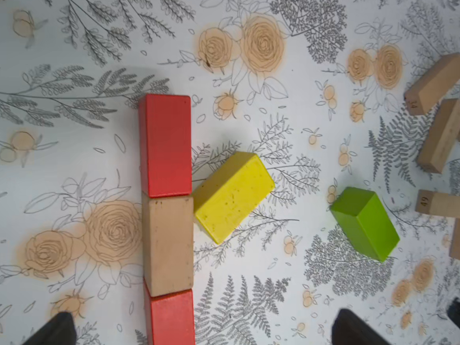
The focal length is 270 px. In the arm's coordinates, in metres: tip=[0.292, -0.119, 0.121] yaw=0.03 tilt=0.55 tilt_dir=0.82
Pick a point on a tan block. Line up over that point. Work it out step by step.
Tan block: at (168, 244)
Spot straight below the gripper: (151, 249)
Gap right in the picture ≈ 0.010 m
Gap up in the picture ≈ 0.002 m
Picture right, in the arm's axes = (cos(yaw), sin(yaw)) = (cos(0.03), sin(0.03)) = (1.000, 0.030)
Picture up, in the arm's axes = (-sin(yaw), cos(yaw)) = (-0.030, 1.000)
Move = gap right × picture right + gap up × picture up = 0.010 × (1.000, 0.030) + 0.002 × (-0.030, 1.000) = (0.010, 0.002) m
Goal = tip + move = (0.292, -0.119) + (0.010, 0.002) = (0.302, -0.117) m
Length of the move = √(0.010² + 0.002²) = 0.010 m
Lined up already (within 0.02 m)? 0.010 < 0.02, so yes
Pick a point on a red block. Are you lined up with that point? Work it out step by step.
Red block: at (165, 144)
Spot straight below the gripper: (151, 249)
Gap right in the picture ≈ 0.010 m
Gap up in the picture ≈ 0.060 m
Picture right, in the arm's axes = (cos(yaw), sin(yaw)) = (cos(0.03), sin(0.03)) = (1.000, 0.030)
Picture up, in the arm's axes = (-sin(yaw), cos(yaw)) = (-0.030, 1.000)
Move = gap right × picture right + gap up × picture up = 0.010 × (1.000, 0.030) + 0.060 × (-0.030, 1.000) = (0.008, 0.060) m
Goal = tip + move = (0.292, -0.119) + (0.008, 0.060) = (0.300, -0.059) m
Length of the move = √(0.008² + 0.060²) = 0.061 m
Lined up (within 0.02 m)? 0.061 ≥ 0.02, so no
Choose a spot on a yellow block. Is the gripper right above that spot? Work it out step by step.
Yellow block: at (233, 196)
Spot straight below the gripper: (151, 249)
Gap right in the picture ≈ 0.056 m
Gap up in the picture ≈ 0.027 m
Picture right, in the arm's axes = (cos(yaw), sin(yaw)) = (cos(0.03), sin(0.03)) = (1.000, 0.030)
Picture up, in the arm's axes = (-sin(yaw), cos(yaw)) = (-0.030, 1.000)
Move = gap right × picture right + gap up × picture up = 0.056 × (1.000, 0.030) + 0.027 × (-0.030, 1.000) = (0.055, 0.029) m
Goal = tip + move = (0.292, -0.119) + (0.055, 0.029) = (0.347, -0.090) m
Length of the move = √(0.055² + 0.029²) = 0.062 m
Lined up (within 0.02 m)? 0.062 ≥ 0.02, so no
